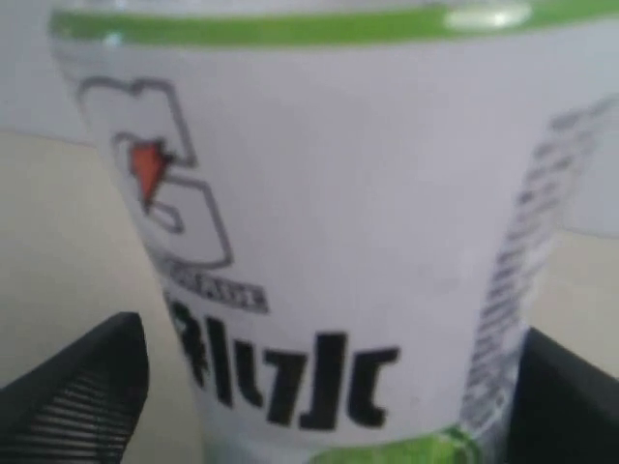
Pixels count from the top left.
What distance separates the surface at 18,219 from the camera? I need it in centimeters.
Somewhere near 34.3 cm.

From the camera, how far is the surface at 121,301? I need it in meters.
The camera is 0.253 m from the surface at 121,301.

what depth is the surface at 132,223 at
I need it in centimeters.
It's about 32.8 cm away.

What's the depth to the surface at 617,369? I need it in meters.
Roughly 0.188 m from the viewpoint.

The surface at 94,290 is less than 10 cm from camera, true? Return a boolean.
false

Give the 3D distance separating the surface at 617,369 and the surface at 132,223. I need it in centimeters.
Around 28.5 cm, point to point.

